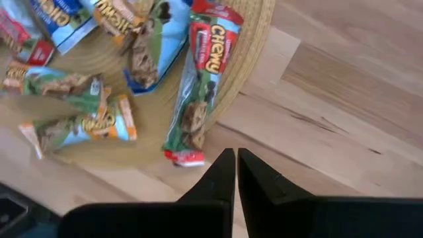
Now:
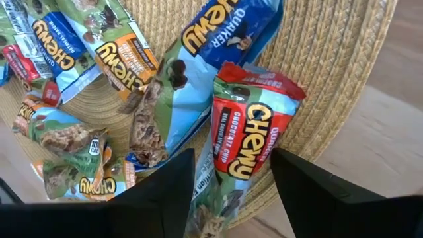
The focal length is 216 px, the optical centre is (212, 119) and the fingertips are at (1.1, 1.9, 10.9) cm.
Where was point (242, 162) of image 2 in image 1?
[213, 61]
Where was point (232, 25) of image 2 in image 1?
out of view
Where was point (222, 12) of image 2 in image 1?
out of view
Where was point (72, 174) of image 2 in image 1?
[71, 119]
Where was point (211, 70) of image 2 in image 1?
[187, 7]
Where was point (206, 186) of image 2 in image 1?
[190, 91]
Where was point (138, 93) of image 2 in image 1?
[132, 34]
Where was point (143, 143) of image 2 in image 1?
[141, 68]
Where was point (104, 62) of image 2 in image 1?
[102, 14]
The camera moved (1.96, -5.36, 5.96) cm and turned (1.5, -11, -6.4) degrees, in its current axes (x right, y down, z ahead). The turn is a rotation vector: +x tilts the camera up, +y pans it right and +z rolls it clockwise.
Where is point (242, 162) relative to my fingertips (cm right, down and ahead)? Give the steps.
Match in image 1: (213, 61)
Lens distortion: small
With the camera's turn undone = (213, 61) rotated by (-1.5, 11, 6.4) degrees = (261, 69)
Disparity in y = 69 - 162 = -93 px
Pixels from centre = 69 - 119 = -50 px
Depth = (focal length * move down - pixels from centre * move ahead) / disparity = (216 * (-5.36) - (-50) * 5.96) / (-93) = (-1157.76 - (-298)) / (-93) = -859.76 / (-93) = 9.2 cm
Right of the camera = (x - centre x) * depth / focal length = (242 - 212) * 9.2 / 216 = 1.3 cm
Down from the camera = (y - centre y) * depth / focal length = (162 - 119) * 9.2 / 216 = 1.8 cm
Offset = (right, down, depth) - fingertips = (1.3, 1.8, 9.2) - (1.1, 1.9, 10.9) = (0.2, -0.1, -1.7) cm
Is that point where the fingertips would close? yes
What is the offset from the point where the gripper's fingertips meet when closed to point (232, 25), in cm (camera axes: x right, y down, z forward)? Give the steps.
Match in image 1: out of view, so can't triangulate
Depth by eye ≈ 9.1 cm
Right of the camera = (x - centre x) * depth / focal length = (232 - 212) * 9.1 / 216 = 0.8 cm
Down from the camera = (y - centre y) * depth / focal length = (25 - 119) * 9.1 / 216 = -4.0 cm
Offset = (right, down, depth) - fingertips = (0.8, -4.0, 9.1) - (1.1, 1.9, 10.9) = (-0.3, -5.9, -1.8) cm
Is that point where the fingertips would close? no
